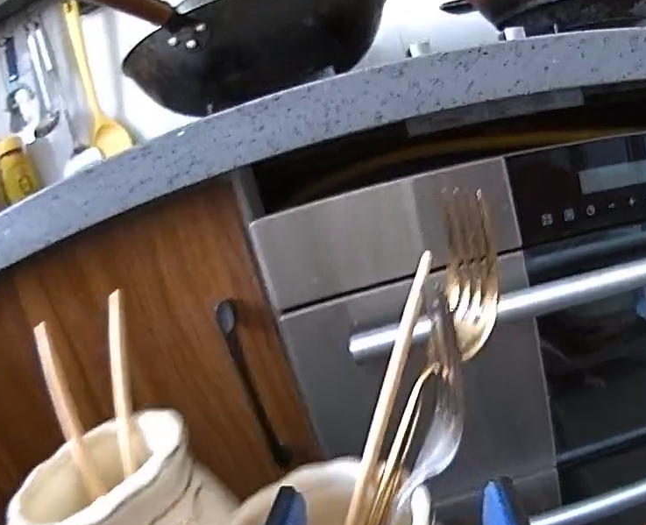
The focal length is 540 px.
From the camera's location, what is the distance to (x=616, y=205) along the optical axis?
396mm

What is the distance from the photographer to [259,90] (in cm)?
63.8

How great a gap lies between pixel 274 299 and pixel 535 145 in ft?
0.796

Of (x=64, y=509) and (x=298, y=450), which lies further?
(x=298, y=450)

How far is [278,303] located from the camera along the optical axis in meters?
0.421

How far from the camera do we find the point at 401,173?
413 mm

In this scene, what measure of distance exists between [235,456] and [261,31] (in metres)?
0.444

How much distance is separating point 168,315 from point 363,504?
11.31 inches

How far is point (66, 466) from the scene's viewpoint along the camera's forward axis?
0.680 ft

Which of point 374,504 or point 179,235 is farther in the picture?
point 179,235

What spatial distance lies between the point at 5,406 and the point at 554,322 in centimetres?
51.3

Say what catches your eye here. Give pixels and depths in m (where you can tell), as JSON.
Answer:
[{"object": "gold fork", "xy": [472, 278], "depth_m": 0.178}, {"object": "steel oven", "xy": [617, 329], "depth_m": 0.413}, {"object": "dark silver fork", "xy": [442, 417]}]

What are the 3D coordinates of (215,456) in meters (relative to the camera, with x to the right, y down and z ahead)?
(-0.099, 0.167, 0.449)

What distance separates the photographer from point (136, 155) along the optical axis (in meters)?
0.377

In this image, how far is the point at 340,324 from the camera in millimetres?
423

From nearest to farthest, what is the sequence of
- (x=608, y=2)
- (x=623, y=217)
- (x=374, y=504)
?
(x=374, y=504) → (x=623, y=217) → (x=608, y=2)

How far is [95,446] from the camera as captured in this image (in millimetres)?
216

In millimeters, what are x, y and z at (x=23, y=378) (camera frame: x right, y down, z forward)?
(-285, 93, 443)
